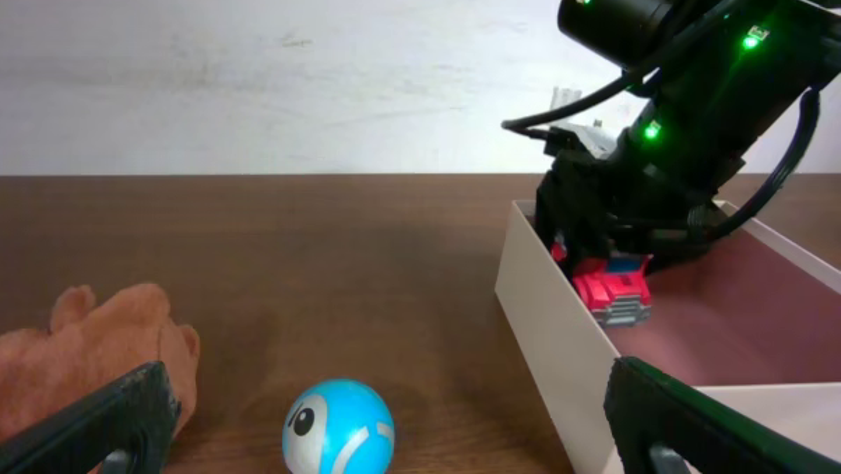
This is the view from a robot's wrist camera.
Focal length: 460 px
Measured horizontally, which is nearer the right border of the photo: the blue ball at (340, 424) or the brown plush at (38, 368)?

the blue ball

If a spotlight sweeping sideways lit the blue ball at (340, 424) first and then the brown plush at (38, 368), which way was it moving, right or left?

left

